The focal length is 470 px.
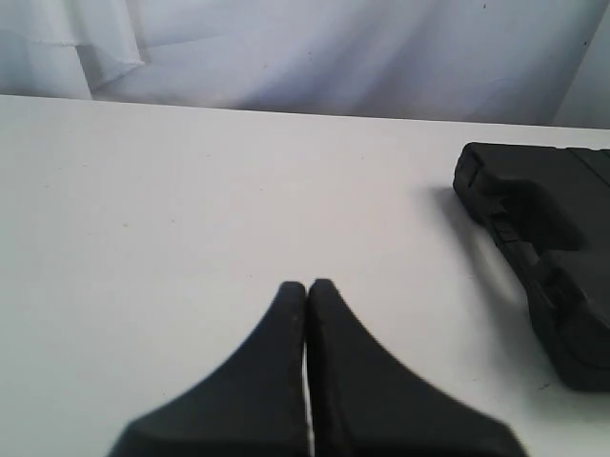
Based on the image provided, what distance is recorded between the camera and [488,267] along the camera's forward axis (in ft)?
1.38

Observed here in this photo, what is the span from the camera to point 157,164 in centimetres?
54.0

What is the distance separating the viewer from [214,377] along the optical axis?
0.07 meters

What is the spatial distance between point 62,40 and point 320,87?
409 millimetres

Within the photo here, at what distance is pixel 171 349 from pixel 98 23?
1.991 feet

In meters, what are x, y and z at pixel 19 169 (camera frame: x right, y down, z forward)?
(-0.307, -0.041, 0.513)

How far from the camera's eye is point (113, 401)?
11.43 inches

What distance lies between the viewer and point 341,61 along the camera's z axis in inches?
30.97

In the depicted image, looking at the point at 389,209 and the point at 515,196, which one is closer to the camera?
the point at 515,196

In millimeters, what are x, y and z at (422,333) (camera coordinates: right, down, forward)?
(88, 94, 349)

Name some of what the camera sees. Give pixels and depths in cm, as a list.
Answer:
- case (548,228): 39.8 cm

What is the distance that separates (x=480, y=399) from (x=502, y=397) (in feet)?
0.05

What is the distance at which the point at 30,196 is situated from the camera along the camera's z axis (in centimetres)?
47.0

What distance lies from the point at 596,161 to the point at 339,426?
0.53 meters

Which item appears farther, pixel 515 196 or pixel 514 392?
pixel 515 196

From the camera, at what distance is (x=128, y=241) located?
1.377 feet

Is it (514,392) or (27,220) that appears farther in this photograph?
(27,220)

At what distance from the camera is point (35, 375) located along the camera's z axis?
11.90 inches
